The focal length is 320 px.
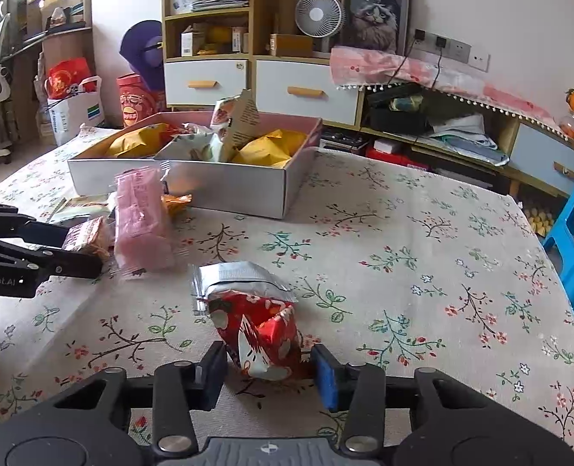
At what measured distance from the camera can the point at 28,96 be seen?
150.8 cm

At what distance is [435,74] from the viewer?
0.87 metres

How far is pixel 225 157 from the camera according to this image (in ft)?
0.95

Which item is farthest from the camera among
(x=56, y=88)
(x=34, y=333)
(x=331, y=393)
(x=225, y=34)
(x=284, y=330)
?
(x=56, y=88)

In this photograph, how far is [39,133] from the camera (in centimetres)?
153.3

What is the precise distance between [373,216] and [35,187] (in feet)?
1.43

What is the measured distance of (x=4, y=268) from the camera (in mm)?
120

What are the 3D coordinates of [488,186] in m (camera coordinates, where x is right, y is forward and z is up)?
(0.734, 0.995, 0.191)

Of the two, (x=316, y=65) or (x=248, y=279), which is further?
(x=316, y=65)

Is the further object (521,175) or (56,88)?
(56,88)

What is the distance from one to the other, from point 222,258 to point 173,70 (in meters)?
1.18

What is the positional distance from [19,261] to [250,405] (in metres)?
0.15

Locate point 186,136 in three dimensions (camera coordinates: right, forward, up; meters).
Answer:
(-0.095, 0.288, 0.095)

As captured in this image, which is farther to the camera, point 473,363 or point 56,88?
point 56,88

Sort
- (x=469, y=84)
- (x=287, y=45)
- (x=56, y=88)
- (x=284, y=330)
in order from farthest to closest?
(x=56, y=88)
(x=287, y=45)
(x=469, y=84)
(x=284, y=330)

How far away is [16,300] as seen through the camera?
0.579ft

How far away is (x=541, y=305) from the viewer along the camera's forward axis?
20.9 centimetres

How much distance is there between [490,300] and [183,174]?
10.85 inches

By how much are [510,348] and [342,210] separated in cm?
19.1

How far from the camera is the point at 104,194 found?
30.3 cm

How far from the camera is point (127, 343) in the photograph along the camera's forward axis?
0.16 metres

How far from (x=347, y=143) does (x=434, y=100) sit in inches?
13.82

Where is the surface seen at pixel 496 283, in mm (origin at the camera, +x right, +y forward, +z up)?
(181, 229, -37)
